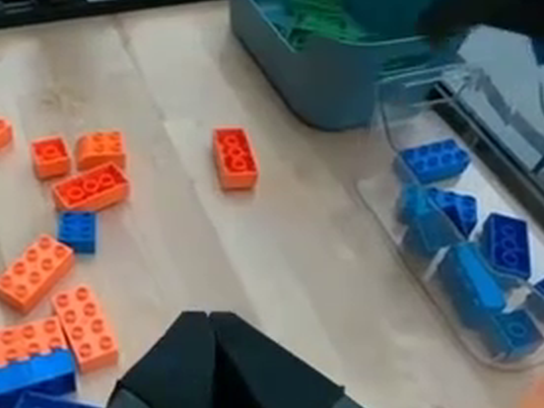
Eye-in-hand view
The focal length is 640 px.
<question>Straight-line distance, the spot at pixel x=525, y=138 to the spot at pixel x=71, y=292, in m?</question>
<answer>0.468 meters</answer>
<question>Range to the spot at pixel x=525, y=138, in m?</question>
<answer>0.687 meters</answer>
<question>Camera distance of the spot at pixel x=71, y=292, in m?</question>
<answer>0.483 meters</answer>
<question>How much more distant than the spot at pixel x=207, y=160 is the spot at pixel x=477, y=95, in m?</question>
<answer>0.098 meters</answer>
